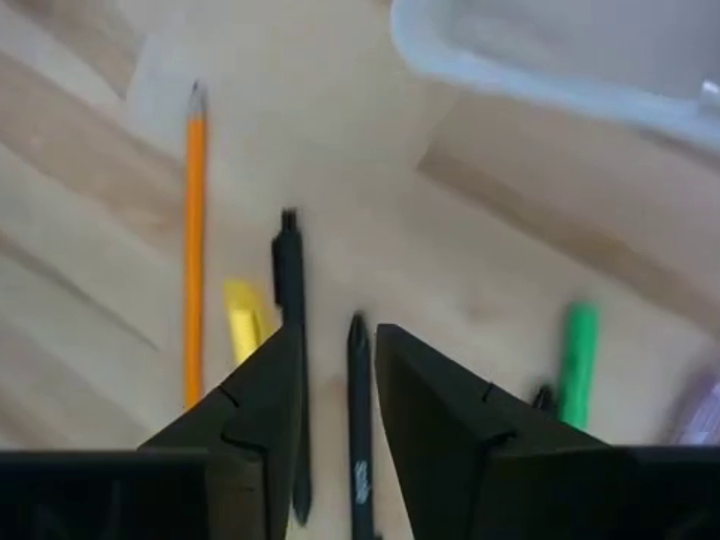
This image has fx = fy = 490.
Suppose the orange pencil seen at (x=195, y=156) stays put and the green marker seen at (x=582, y=312) gets nudged toward it. Seen from the camera, does the green marker seen at (x=582, y=312) slide left or right? Answer: left
Suppose a robot drags the green marker seen at (x=582, y=312) a little to the left. Relative to the image, is that away from the centre or toward the centre? Answer: toward the centre
Where would you grab the orange pencil seen at (x=195, y=156), its right or left side, to pull it in toward the middle of the image? Answer: right
